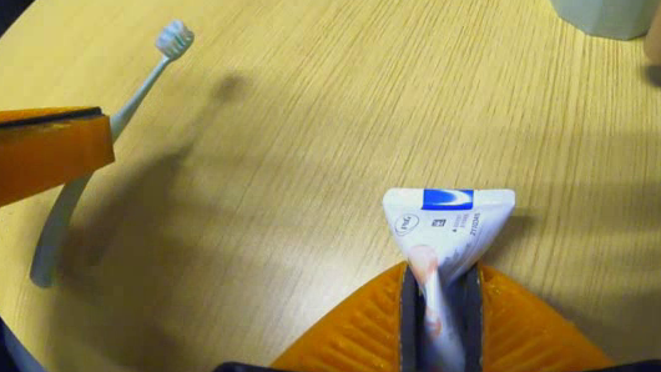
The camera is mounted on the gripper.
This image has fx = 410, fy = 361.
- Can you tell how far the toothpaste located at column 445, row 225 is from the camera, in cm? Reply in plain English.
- Close to 13.5 cm.
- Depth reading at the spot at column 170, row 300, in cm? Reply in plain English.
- It's 18.8 cm away.
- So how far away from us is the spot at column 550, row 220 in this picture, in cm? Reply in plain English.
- Maybe 14.9 cm.
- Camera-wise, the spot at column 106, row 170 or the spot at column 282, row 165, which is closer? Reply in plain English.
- The spot at column 282, row 165, it seems.
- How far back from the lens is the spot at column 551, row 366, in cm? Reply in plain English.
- 7.8 cm or so.
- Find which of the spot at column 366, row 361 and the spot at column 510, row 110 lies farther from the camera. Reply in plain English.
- The spot at column 510, row 110 sits farther back.
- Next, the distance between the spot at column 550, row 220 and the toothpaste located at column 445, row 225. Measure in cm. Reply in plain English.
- Somewhere around 5.2 cm.
